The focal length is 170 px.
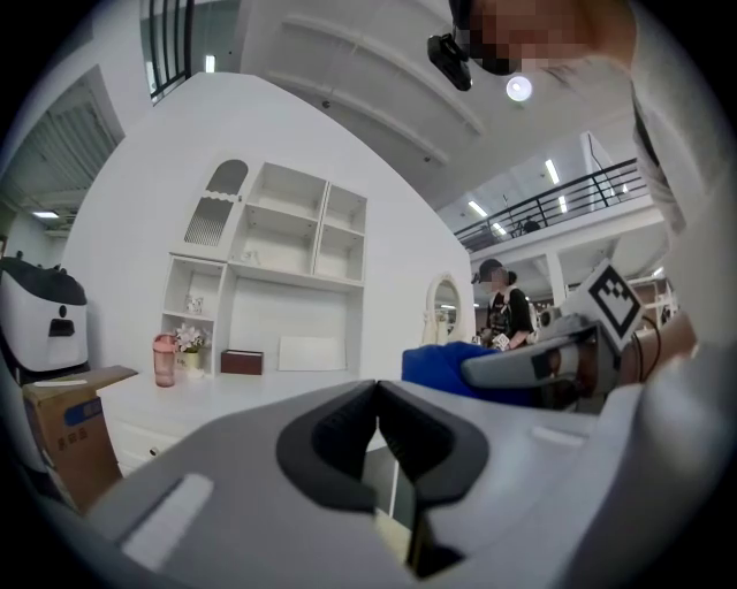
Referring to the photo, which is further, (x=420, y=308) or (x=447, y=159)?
(x=447, y=159)

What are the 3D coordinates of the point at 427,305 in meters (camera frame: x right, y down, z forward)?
(0.522, 0.117, 1.570)

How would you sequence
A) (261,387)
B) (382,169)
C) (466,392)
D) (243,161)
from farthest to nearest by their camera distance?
(382,169) > (243,161) > (261,387) > (466,392)

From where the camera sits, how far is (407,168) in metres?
4.80

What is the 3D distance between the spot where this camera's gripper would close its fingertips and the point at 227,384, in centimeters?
76.4

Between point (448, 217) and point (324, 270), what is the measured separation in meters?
5.82

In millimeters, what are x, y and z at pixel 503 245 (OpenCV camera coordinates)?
(2922, -1055, 3216)

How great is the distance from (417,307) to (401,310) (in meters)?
0.20

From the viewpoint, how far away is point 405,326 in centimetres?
140.3

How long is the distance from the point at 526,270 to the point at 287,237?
529.3 cm

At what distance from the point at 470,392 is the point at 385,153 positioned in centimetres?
597.8

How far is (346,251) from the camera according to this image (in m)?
1.23

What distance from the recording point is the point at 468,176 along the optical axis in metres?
4.29

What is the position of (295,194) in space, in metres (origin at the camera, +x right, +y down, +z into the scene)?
(-0.539, -0.691, 1.059)

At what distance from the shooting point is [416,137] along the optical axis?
376.2 cm

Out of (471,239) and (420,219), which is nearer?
(420,219)

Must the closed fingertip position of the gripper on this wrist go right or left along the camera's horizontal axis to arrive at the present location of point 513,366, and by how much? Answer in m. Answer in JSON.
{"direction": "right", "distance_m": 0.095}

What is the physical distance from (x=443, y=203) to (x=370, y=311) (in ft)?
17.62

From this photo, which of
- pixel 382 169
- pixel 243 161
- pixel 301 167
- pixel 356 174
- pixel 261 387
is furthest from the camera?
pixel 382 169

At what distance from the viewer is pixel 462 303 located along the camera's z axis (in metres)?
1.85

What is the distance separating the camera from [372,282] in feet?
4.24

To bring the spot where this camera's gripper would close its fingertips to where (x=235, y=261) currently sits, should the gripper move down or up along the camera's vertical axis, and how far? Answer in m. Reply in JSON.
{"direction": "up", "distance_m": 0.195}

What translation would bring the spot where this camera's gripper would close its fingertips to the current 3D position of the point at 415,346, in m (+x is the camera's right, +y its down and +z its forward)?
(0.363, 0.412, 1.315)

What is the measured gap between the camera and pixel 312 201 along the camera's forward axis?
1.14m

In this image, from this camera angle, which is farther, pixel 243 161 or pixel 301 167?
pixel 301 167

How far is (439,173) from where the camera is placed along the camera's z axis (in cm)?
482.6

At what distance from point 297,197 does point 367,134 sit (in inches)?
178.41
